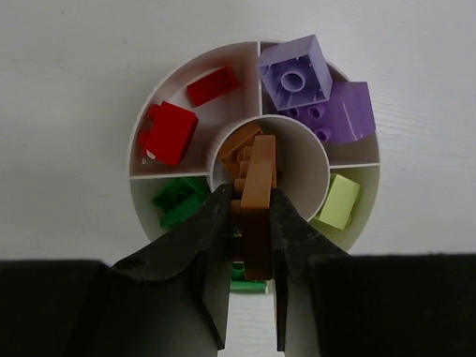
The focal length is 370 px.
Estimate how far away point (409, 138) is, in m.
0.333
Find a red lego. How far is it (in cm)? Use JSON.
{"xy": [219, 82], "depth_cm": 25.5}
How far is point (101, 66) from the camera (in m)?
0.276
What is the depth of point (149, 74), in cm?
28.3
